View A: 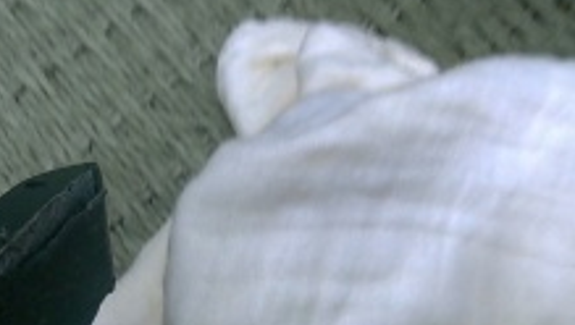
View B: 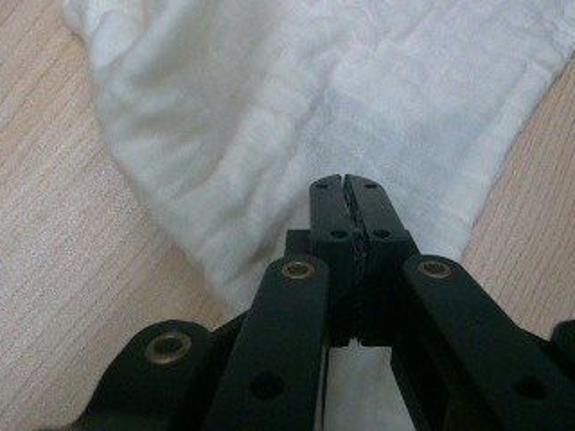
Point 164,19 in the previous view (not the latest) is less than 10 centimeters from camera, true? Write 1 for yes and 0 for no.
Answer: 0
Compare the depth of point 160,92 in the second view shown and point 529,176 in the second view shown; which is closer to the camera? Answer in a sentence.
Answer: Of point 529,176 in the second view shown and point 160,92 in the second view shown, the one nearer the lens is point 160,92 in the second view shown.
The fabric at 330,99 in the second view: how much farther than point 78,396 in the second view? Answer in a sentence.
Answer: Depth-wise, the fabric at 330,99 in the second view exceeds point 78,396 in the second view by 2.4 centimeters.
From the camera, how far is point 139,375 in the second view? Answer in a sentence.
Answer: Along the camera's viewing axis, point 139,375 in the second view is 5.5 centimeters out.
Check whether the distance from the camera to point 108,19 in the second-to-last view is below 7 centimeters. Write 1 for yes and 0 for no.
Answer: 0
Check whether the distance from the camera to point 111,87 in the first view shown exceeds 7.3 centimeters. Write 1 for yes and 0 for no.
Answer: 1
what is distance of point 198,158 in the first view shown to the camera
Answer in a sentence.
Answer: The distance from the camera to point 198,158 in the first view shown is 15.9 centimeters.
